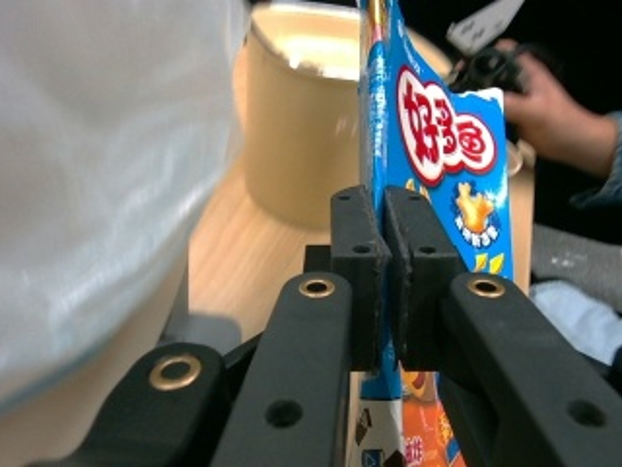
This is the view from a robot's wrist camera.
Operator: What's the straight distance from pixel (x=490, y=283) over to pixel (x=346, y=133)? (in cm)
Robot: 22.1 centimetres
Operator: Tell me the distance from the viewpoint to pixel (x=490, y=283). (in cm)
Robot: 7.5 centimetres
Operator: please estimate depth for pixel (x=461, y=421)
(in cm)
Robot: 7.2 centimetres
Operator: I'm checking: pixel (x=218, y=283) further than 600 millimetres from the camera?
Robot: no
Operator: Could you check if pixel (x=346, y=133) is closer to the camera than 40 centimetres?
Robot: yes
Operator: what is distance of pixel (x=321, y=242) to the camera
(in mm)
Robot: 333 millimetres
